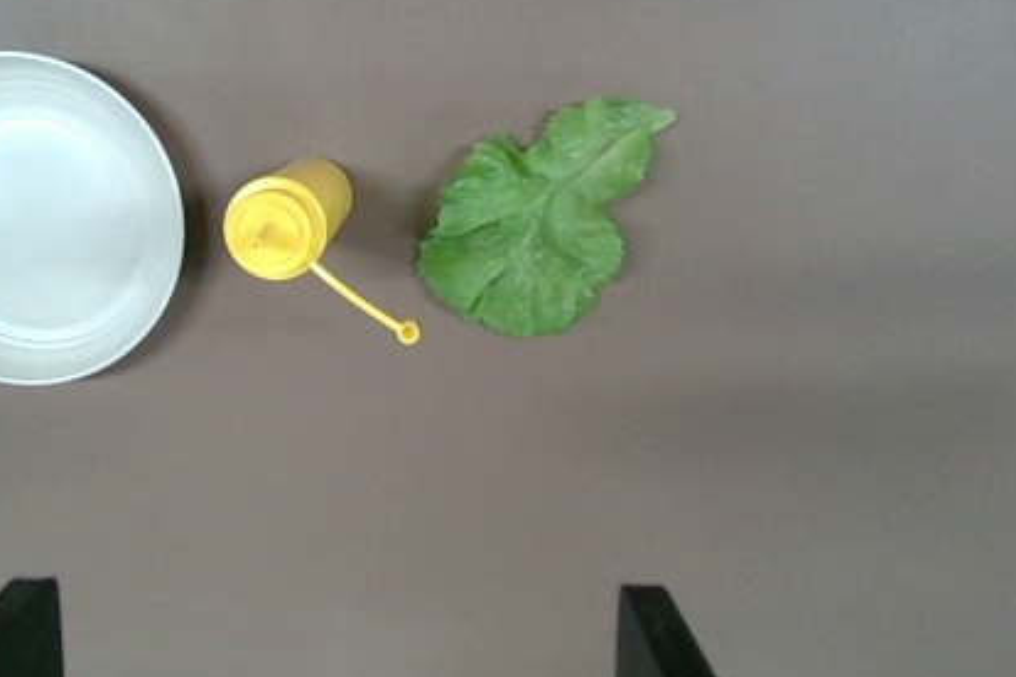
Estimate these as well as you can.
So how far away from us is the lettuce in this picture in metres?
approx. 0.565 metres

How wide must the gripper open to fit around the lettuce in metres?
approx. 0.105 metres

